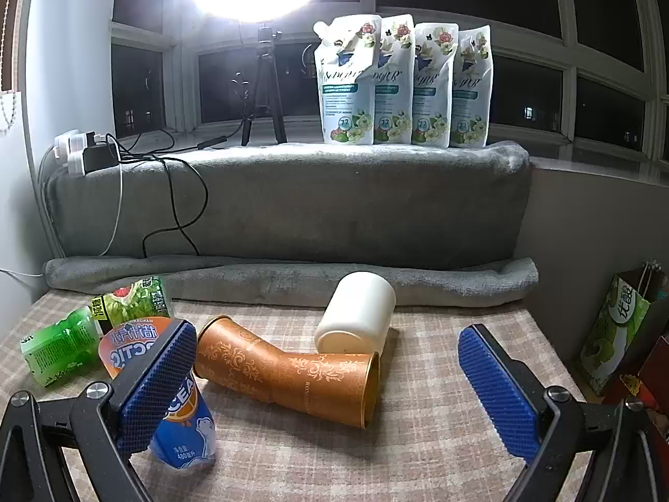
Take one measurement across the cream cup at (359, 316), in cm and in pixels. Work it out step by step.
Real size ≈ 6.7 cm
Endpoints: (326, 307), (389, 324)
Size in the image = √((389 − 326)² + (324 − 307)²) = 65 px
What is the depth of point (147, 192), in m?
0.42
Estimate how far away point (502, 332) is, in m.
0.34
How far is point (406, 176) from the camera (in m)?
0.40
